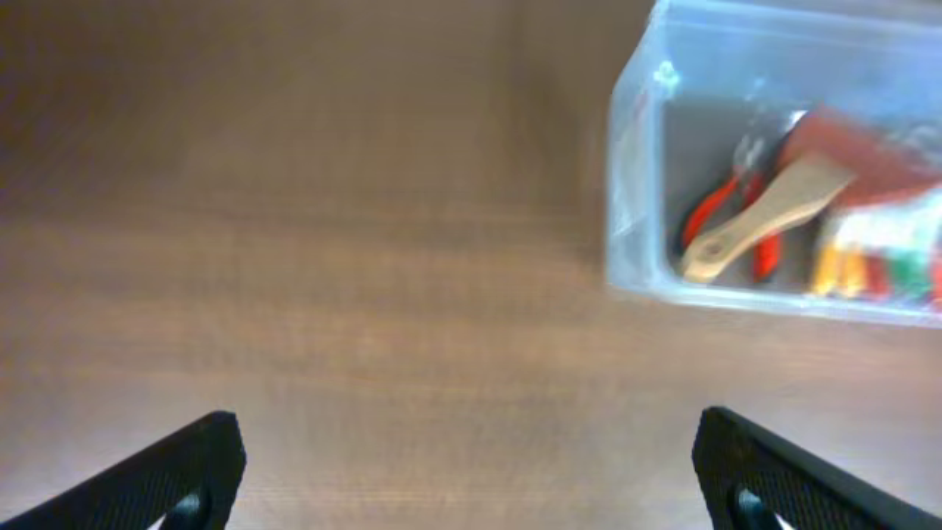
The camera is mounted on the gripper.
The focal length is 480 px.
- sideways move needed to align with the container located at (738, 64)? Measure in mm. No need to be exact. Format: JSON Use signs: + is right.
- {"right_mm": 188}
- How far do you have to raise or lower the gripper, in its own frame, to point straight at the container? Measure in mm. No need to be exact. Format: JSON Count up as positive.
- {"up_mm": 53}
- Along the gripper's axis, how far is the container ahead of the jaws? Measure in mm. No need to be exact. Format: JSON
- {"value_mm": 293}
